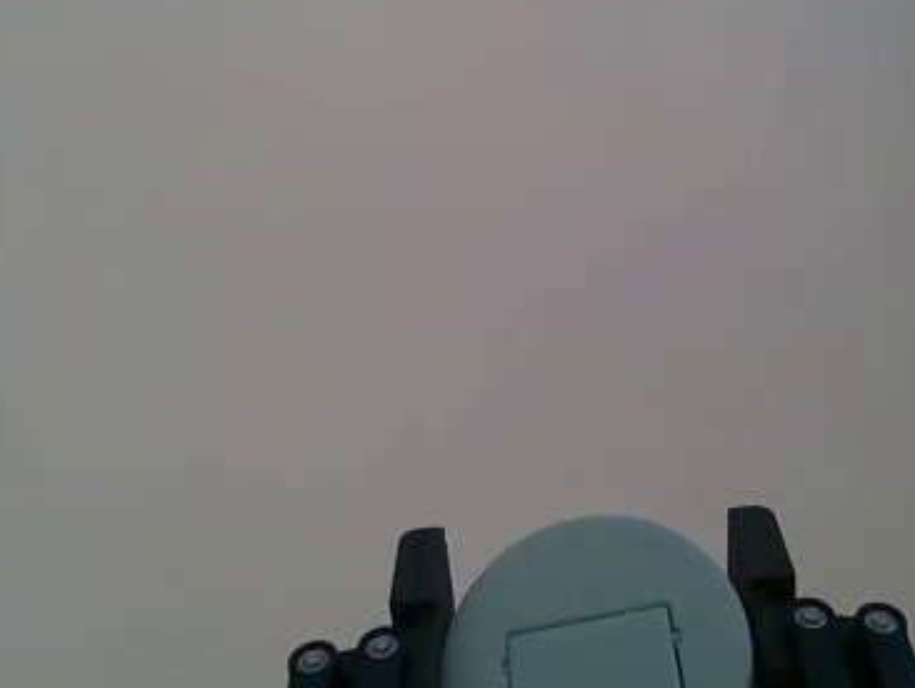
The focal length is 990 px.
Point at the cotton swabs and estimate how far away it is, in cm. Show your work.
Pixel: (601, 661)
Edge pixels: (446, 655), (747, 635)
Span in the image = √((747 - 446)² + (655 - 635)²) = 302 px
Physical span ≈ 5.2 cm
Distance = focal length · physical span / span in the image = 990 · 5.2 / 302 = 17.0 cm
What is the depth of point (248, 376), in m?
0.374
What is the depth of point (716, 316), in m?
0.494
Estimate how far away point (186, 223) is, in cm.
37.3
